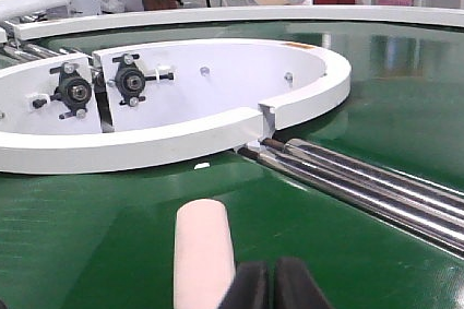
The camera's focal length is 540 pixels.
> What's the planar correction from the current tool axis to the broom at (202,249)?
3.9 centimeters to the left and 10.5 centimeters down.
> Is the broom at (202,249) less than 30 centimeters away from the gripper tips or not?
Yep.
